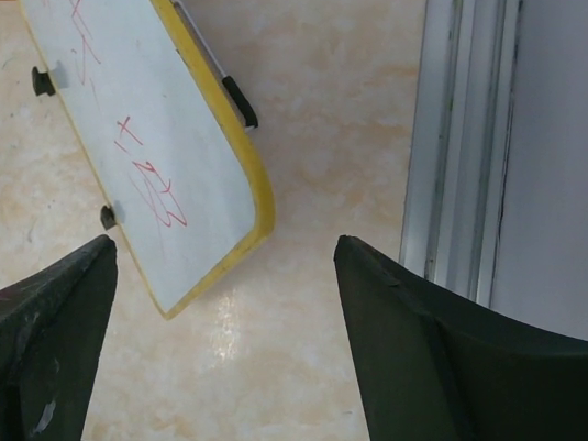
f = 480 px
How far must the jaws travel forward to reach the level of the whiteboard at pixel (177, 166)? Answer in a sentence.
Counting only the direction the gripper points, the whiteboard at pixel (177, 166) is ahead of the jaw tips by 75 millimetres.
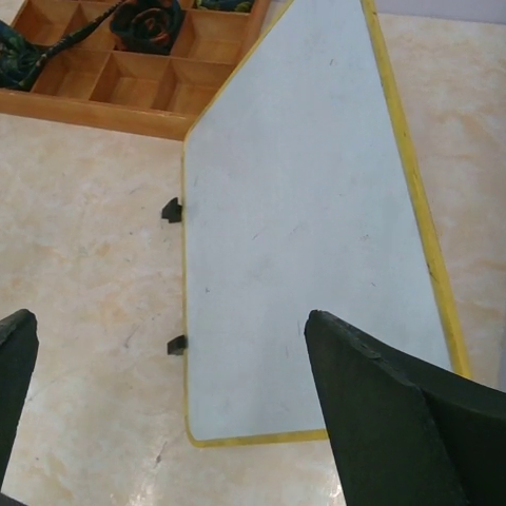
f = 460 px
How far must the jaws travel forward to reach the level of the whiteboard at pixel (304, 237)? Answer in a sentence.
Counting only the direction the gripper points, the whiteboard at pixel (304, 237) is ahead of the jaw tips by 134 millimetres.
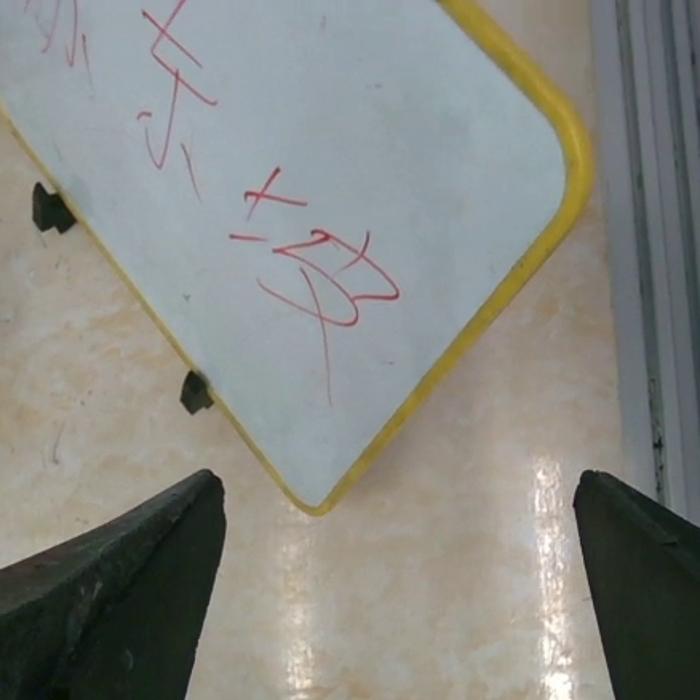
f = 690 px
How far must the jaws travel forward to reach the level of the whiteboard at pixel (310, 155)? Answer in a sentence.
Counting only the direction the gripper points, the whiteboard at pixel (310, 155) is ahead of the jaw tips by 154 millimetres.
